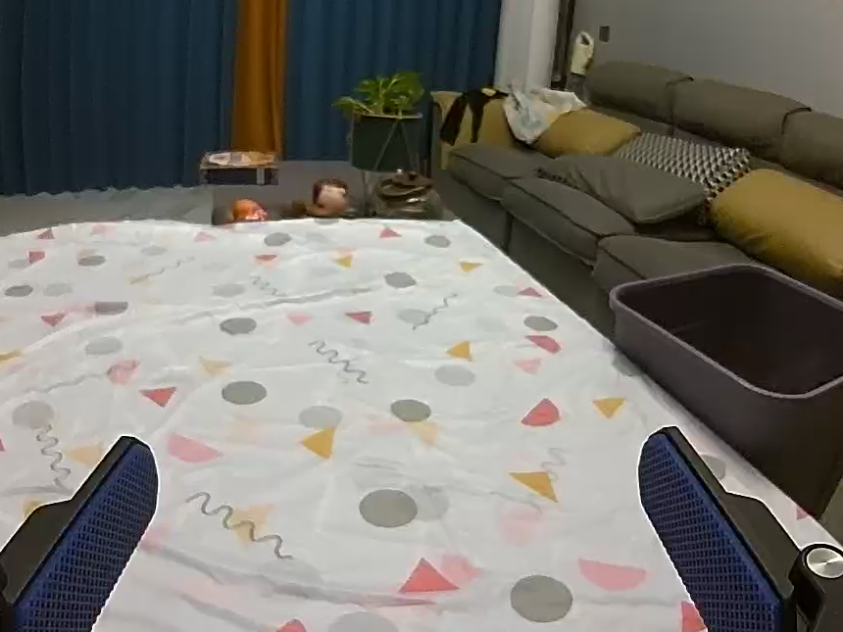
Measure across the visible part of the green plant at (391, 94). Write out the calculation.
True size ≈ 20.4 cm
Endpoints: (350, 94), (422, 94)
Apparent size = 422 − 350 = 72 px
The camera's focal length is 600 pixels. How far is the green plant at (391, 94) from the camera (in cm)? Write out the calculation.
Distance from the camera = focal length × true size ÷ apparent size = 600 × 20.4 ÷ 72 = 170.0 cm
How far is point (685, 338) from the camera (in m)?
0.58
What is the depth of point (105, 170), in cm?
305.8
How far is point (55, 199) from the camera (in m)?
2.88
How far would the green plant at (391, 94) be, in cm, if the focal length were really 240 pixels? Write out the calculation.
Distance from the camera = focal length × true size ÷ apparent size = 240 × 20.4 ÷ 72 = 68.0 cm
